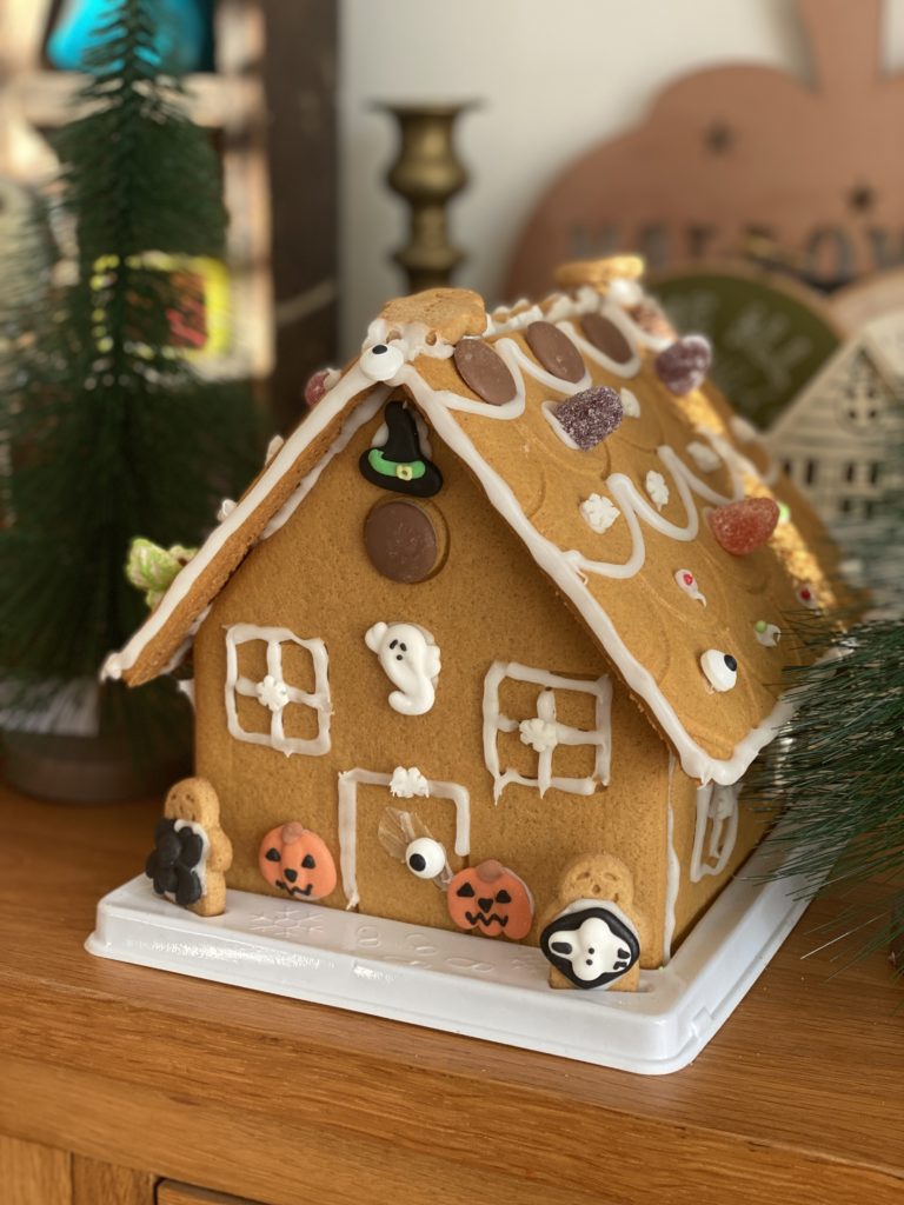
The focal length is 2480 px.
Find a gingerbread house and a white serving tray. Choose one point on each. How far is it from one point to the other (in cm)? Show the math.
Gingerbread house: pixel (497, 631), depth ≈ 72.1 cm
White serving tray: pixel (466, 967), depth ≈ 73.4 cm
Difference across the image ≈ 10.1 cm
Depth difference = 73.4 - 72.1 = 1.3 cm
Distance = √(difference across the image² + depth difference²) = √(10.1² + 1.3²) = 10.2 cm
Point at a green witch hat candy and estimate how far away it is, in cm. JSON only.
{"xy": [400, 458], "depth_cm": 71.1}
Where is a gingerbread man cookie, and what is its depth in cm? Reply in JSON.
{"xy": [595, 926], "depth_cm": 71.0}
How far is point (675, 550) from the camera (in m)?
0.746
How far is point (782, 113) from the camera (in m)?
1.073
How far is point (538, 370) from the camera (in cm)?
74.8
